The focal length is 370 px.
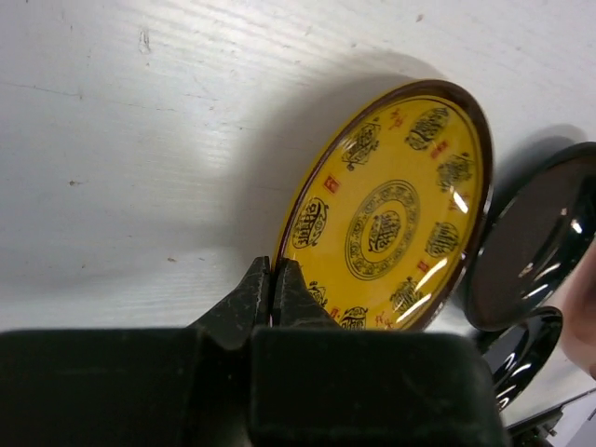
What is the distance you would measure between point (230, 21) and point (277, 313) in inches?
3.88

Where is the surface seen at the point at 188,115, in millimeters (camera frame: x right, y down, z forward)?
(-37, -40, 131)

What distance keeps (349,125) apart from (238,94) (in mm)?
44

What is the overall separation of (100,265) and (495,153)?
21.9 centimetres

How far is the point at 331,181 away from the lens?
0.158 meters

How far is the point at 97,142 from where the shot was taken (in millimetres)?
122

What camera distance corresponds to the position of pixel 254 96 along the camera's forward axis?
13.8cm

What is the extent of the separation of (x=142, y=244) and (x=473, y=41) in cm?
17.7

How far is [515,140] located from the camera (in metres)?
0.219

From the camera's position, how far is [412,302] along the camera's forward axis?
219 millimetres

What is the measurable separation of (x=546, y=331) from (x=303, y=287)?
355mm

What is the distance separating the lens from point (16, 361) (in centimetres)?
3.3

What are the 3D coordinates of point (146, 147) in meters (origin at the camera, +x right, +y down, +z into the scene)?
(-0.051, -0.028, 0.129)

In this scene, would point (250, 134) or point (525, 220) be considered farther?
point (525, 220)

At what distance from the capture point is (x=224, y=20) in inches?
4.82

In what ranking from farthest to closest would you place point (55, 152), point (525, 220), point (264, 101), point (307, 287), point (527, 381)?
point (527, 381) > point (525, 220) > point (307, 287) > point (264, 101) > point (55, 152)

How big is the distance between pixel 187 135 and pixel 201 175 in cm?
1.7

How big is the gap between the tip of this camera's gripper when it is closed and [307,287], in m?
0.031

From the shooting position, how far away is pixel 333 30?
0.461ft

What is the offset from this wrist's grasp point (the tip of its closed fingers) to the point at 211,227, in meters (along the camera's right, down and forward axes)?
(-0.028, -0.017, 0.006)

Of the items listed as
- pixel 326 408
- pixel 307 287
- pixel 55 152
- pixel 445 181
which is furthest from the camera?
pixel 445 181

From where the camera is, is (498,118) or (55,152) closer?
(55,152)

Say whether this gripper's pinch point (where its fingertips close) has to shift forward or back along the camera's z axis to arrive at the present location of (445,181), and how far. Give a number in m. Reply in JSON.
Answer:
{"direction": "forward", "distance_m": 0.047}

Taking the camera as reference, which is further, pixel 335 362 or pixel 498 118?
pixel 498 118

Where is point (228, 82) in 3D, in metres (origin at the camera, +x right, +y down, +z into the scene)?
(-0.023, -0.052, 0.132)

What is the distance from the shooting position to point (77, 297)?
0.142 m

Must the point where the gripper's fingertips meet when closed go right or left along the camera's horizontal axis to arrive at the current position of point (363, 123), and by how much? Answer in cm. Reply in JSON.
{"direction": "right", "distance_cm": 3.5}
